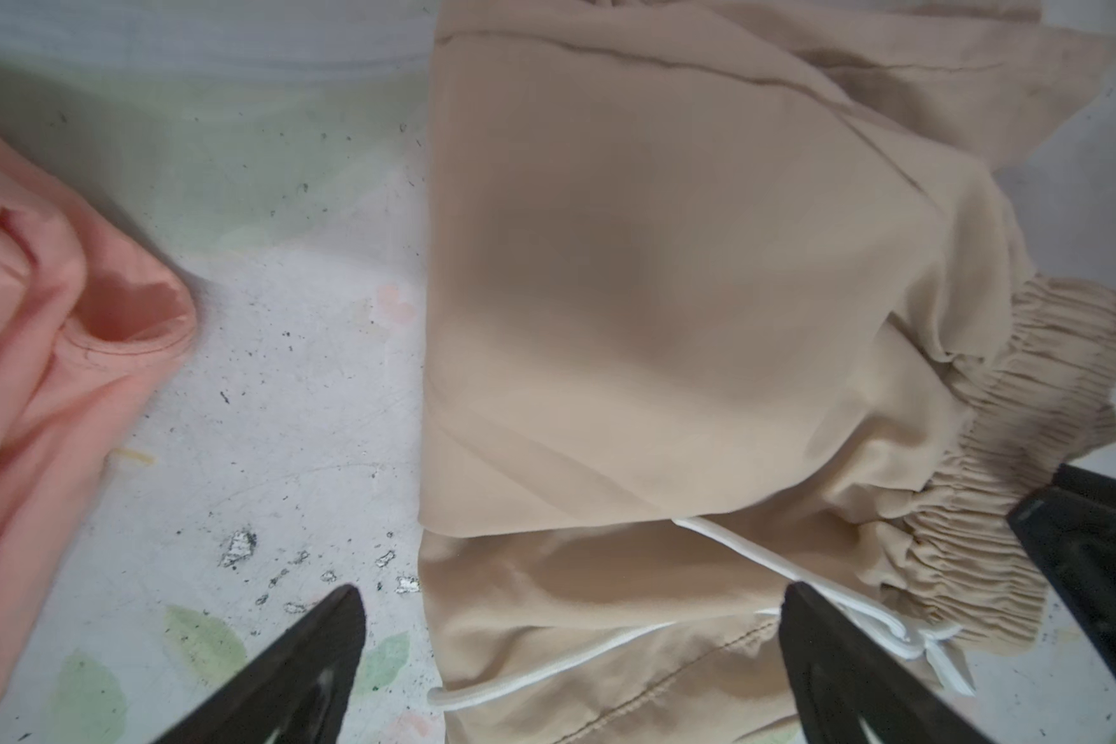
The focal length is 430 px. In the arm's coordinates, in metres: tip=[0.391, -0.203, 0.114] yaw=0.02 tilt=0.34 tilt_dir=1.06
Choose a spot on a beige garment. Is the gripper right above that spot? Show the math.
Beige garment: at (817, 415)
Where the gripper would land: (543, 497)
Gap right in the image ≈ 0.089 m
Gap up in the image ≈ 0.028 m
Image right, in the arm's axes = (cos(yaw), sin(yaw)) = (cos(0.02), sin(0.02)) = (1.000, 0.020)
Image up, in the arm's axes = (-sin(yaw), cos(yaw)) = (-0.020, 1.000)
Move = gap right · image right + gap up · image up = 0.089 · (1.000, 0.020) + 0.028 · (-0.020, 1.000) = (0.088, 0.030) m
Target = tip + move = (0.391, -0.203) + (0.088, 0.030) = (0.479, -0.173) m
Length of the move = √(0.088² + 0.030²) = 0.093 m
Lined up (within 0.02 m)? 0.093 ≥ 0.02, so no
